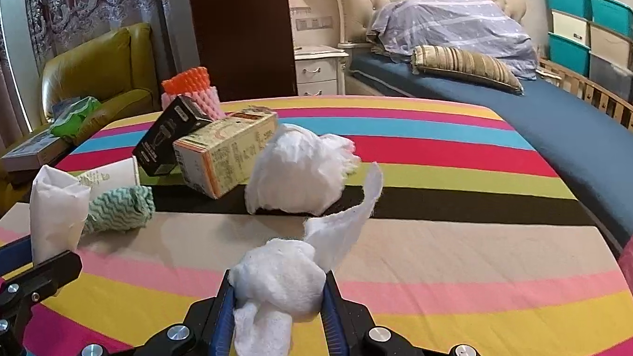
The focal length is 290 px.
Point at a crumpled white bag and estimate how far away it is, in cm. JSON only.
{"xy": [299, 176], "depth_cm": 19.5}
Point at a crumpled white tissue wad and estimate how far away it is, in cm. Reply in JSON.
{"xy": [278, 284], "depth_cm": 10.2}
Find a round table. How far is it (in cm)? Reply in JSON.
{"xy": [463, 307], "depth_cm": 14.1}
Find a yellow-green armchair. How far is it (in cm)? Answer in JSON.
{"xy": [98, 69], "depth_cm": 128.2}
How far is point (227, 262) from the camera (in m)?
0.198
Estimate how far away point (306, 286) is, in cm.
10.3
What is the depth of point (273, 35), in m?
0.708
